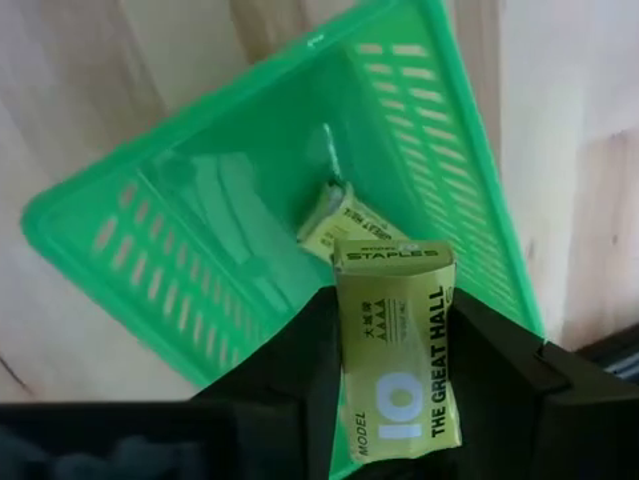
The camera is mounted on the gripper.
From the lens, the green basket seen at (188,240) is about 17 cm away.
Measured from the camera, the closer of the surface at (298,287) and the surface at (165,102) is the surface at (165,102).
The distance between the lens and the surface at (3,346) is 18 cm.
Looking through the camera, the surface at (342,259) is about 9 cm away.
The Euclidean distance from the green basket seen at (188,240) to the surface at (143,380) measures 8 cm.
In the comparison between the surface at (253,106) and the surface at (143,380), the closer to the camera is the surface at (253,106).
Measured from the camera, the surface at (241,368) is 7 cm away.
